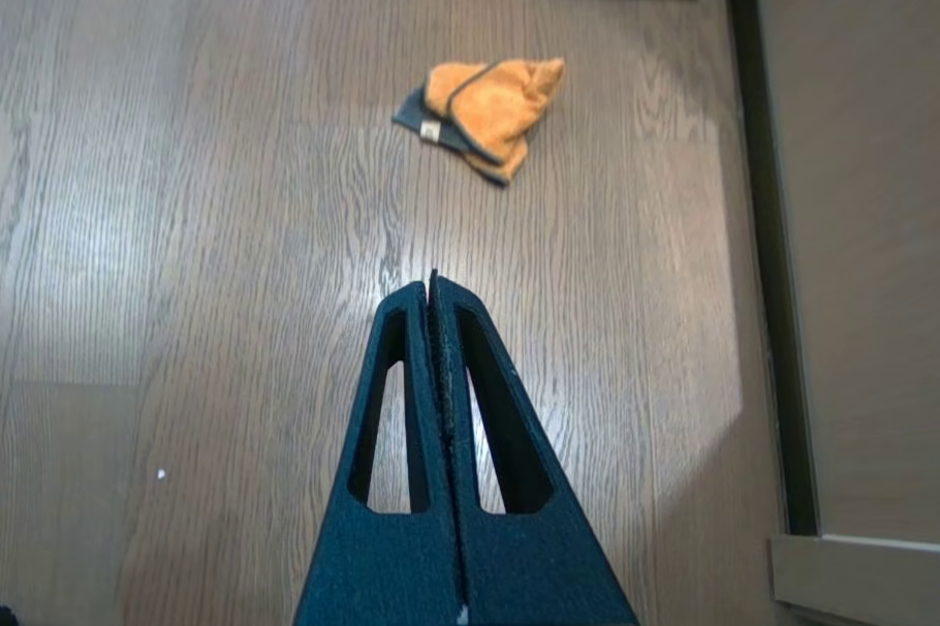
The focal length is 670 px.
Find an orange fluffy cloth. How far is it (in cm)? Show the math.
Location: (476, 106)
Endpoints: (438, 65), (533, 123)
Size in the image = sqrt((533 - 438)**2 + (123 - 65)**2) = 111 px
Real size ~ 12.2 cm
Depth = focal length * real size / size in the image = 670 * 12.2 / 111 = 73.6 cm
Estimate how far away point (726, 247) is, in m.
0.713
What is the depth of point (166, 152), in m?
0.722
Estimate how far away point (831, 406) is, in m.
0.590
